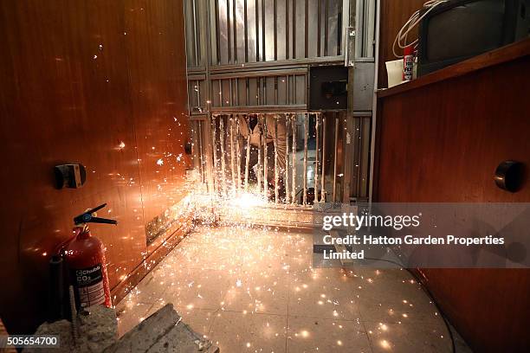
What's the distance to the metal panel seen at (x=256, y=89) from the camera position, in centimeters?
251.2 centimeters
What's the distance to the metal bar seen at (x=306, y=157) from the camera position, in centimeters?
253.2 centimeters
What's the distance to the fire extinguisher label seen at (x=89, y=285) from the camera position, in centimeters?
133.0 centimeters
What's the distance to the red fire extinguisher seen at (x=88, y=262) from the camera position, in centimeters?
132.5 centimeters
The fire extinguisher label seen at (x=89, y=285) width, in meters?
0.115 meters
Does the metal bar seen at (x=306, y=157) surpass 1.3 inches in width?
no
